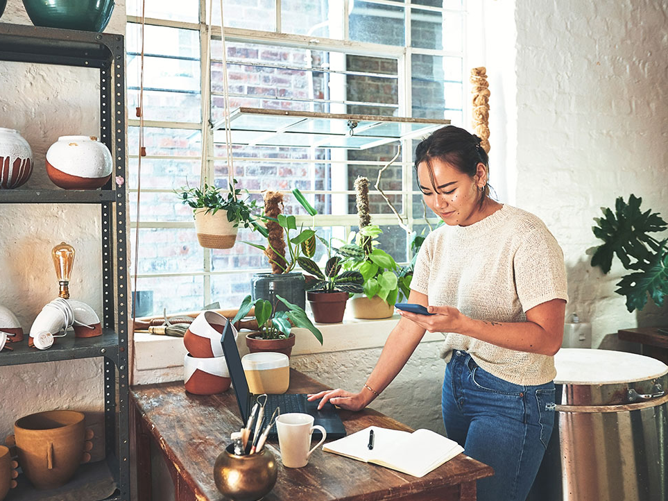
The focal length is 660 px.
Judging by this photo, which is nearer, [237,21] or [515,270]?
[515,270]

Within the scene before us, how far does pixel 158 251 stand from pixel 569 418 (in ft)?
5.91

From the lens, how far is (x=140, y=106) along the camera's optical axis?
250cm

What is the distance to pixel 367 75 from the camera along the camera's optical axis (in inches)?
130

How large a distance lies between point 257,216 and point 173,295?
557 millimetres

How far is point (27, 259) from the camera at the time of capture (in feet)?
7.66

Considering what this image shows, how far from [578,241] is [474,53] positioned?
113 centimetres

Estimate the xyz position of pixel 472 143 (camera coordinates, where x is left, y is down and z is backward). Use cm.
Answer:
(-43, -33, -203)

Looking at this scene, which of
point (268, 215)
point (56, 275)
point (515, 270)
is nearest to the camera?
point (515, 270)

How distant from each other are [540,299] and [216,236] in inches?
48.5

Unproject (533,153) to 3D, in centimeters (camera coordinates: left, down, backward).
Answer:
(-100, -49, -330)

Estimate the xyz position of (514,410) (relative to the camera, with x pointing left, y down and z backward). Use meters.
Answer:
(-0.54, 0.48, -1.96)

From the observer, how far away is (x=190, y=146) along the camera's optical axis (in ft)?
9.61

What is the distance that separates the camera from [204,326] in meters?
2.31

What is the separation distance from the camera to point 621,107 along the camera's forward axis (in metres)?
3.53

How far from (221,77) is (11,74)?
938 mm

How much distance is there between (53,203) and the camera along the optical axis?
237 centimetres

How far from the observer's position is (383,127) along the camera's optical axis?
2929mm

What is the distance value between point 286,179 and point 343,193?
31 cm

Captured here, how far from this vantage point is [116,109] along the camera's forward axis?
2103 millimetres

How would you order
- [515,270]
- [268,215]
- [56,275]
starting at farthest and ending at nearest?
[268,215], [56,275], [515,270]

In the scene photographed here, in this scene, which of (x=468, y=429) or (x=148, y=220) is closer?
(x=468, y=429)

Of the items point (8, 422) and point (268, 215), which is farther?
point (268, 215)
